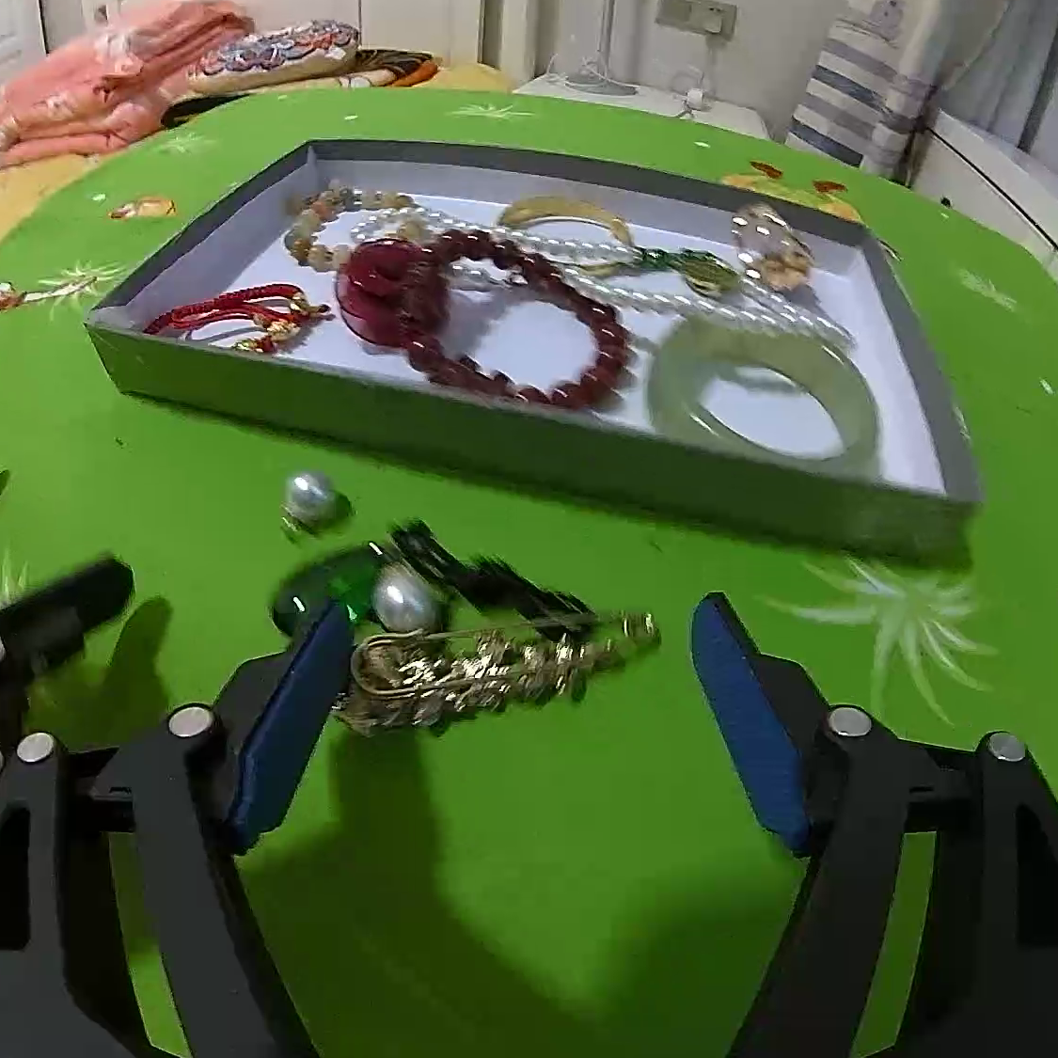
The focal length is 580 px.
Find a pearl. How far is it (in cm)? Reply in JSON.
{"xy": [407, 605], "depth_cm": 12.5}
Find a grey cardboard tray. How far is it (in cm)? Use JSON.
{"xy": [397, 414], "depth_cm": 14.9}
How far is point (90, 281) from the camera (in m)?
0.23
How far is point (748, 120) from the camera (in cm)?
98.5
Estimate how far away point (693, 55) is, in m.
1.02
